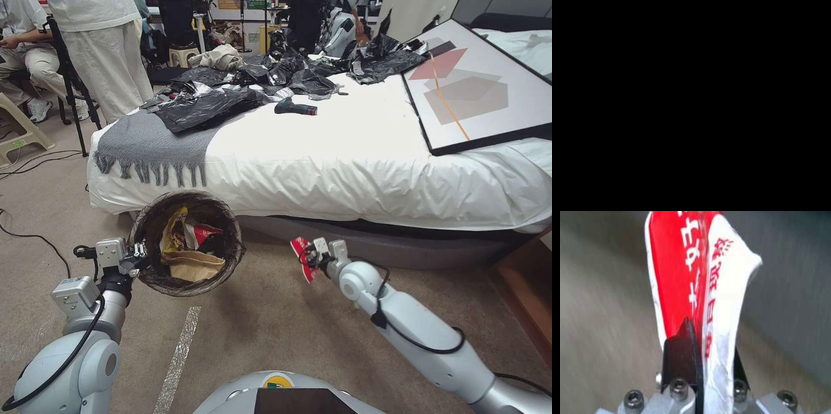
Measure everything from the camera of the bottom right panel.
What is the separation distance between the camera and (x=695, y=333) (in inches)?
4.81

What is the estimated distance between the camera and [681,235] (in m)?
0.14

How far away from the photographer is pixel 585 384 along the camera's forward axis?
0.39m

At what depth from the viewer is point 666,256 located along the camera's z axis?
0.15 meters

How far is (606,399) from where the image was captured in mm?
388

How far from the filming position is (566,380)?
0.40 m
